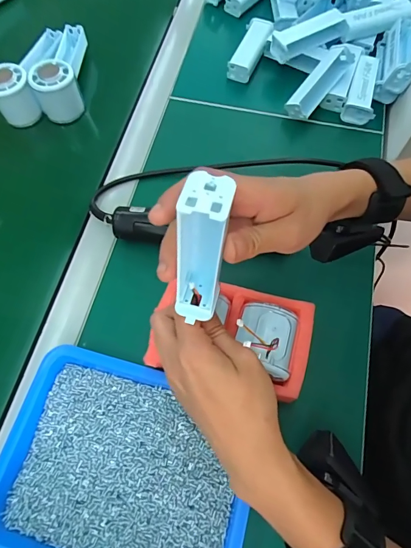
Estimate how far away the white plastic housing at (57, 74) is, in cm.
51.0
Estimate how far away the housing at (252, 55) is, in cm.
52.0
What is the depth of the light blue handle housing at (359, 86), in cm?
48.8
